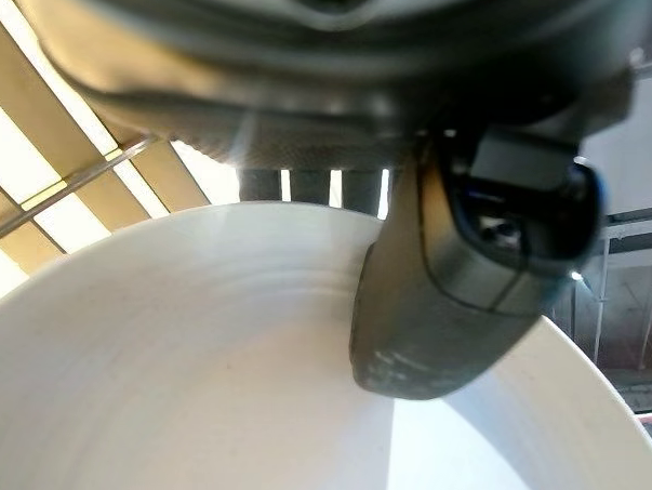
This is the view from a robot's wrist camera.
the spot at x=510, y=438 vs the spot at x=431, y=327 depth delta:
3.6 cm.
